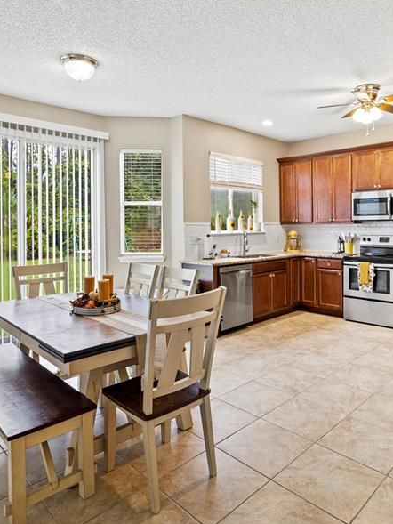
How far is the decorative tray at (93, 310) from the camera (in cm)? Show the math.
Opposite edges: (71, 310), (120, 305)
Real size ~ 34.0 cm
Size in pixels = sqrt((120 - 71)**2 + (310 - 305)**2) = 49 px
Focal length ~ 390 px
Depth = focal length * real size / size in pixels = 390 * 34.0 / 49 = 270.6 cm
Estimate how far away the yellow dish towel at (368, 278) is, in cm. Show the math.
Opposite edges: (367, 262), (367, 291)
Real size ~ 38.9 cm
Size in pixels = 291 - 262 = 29 px
Depth = focal length * real size / size in pixels = 390 * 38.9 / 29 = 523.1 cm
